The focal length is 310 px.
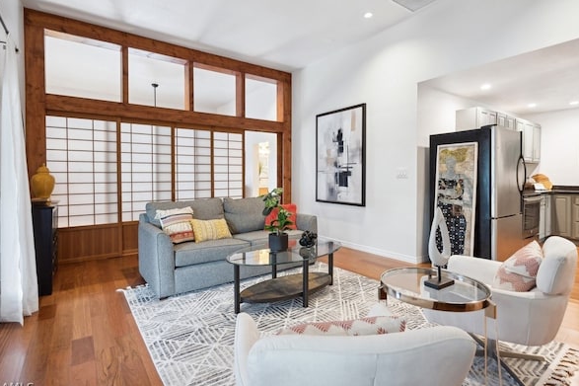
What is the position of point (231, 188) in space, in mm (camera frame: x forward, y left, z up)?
(6065, 1133, 98)

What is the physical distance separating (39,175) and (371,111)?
4243 mm

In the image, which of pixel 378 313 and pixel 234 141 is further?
pixel 234 141

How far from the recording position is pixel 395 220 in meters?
4.44

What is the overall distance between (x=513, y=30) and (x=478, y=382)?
3.31 m

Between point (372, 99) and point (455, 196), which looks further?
point (372, 99)

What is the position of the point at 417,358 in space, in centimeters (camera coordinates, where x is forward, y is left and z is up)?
(81, -32, -42)

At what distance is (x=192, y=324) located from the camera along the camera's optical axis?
8.09 ft

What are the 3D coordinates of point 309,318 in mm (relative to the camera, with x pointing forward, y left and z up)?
(2571, -156, -1011)

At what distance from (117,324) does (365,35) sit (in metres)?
4.65

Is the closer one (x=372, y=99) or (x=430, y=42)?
(x=430, y=42)

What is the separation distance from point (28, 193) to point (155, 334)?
164 cm

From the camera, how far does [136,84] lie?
651 cm

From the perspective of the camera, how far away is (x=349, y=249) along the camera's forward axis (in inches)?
198

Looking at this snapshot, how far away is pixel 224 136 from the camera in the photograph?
225 inches

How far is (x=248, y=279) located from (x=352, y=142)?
8.88 feet

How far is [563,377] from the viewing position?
1.87 meters

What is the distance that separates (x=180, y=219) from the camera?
133 inches

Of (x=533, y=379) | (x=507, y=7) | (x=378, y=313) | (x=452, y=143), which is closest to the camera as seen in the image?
(x=378, y=313)

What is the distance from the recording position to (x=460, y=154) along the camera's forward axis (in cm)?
384

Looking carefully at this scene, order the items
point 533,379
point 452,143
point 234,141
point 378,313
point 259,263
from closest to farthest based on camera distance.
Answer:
1. point 378,313
2. point 533,379
3. point 259,263
4. point 452,143
5. point 234,141

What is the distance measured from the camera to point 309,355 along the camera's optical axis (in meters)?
0.80

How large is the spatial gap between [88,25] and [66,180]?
7.14ft
